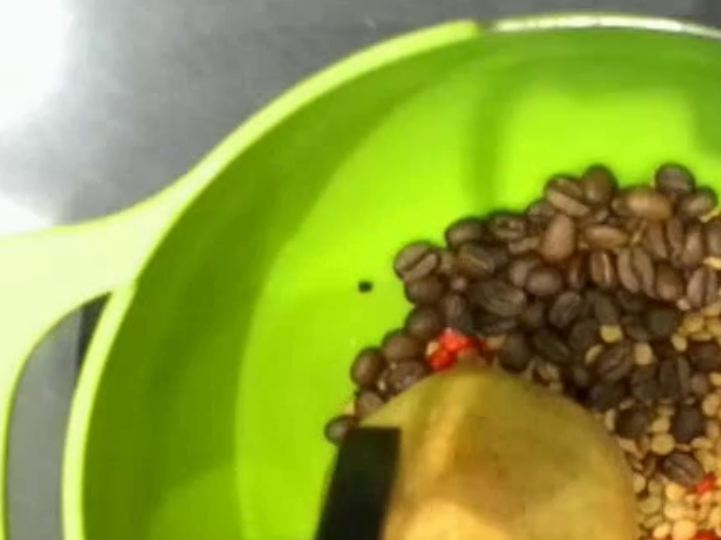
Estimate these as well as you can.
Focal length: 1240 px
> The pear at <504, 520> or the surface at <51, 392>: which one is farther away from the camera? Answer in JSON.
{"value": "surface at <51, 392>"}
> From this vantage point, how far off is the surface at <162, 129> (centimeters)? Answer in JSON.
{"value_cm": 30.1}
> How far back from the lens is the surface at <66, 184> (centimeters)? Answer in JSON.
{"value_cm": 30.3}
> camera to the surface at <53, 363> distance pls
In centimeters, please. Answer in JSON.
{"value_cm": 30.4}
